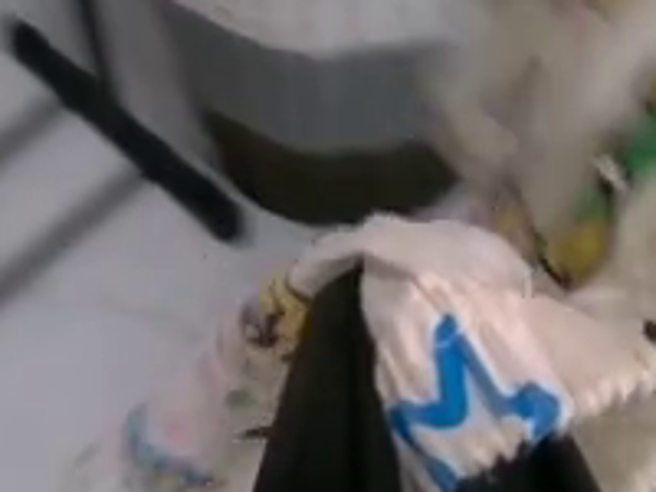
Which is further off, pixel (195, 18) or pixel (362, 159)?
It would be pixel (362, 159).
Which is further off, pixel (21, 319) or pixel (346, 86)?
It would be pixel (21, 319).
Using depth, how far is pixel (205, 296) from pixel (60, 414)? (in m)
About 0.195 m, straight-line.
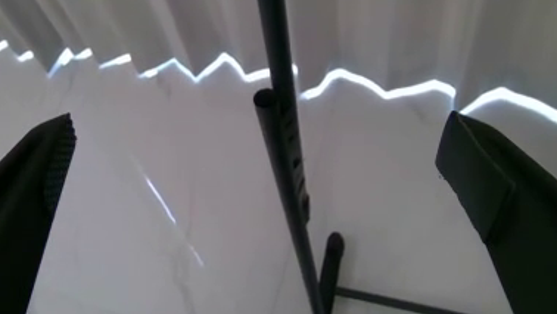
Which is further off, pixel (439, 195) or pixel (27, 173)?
It would be pixel (439, 195).
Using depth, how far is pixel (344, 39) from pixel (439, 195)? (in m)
About 0.438 m, straight-line.
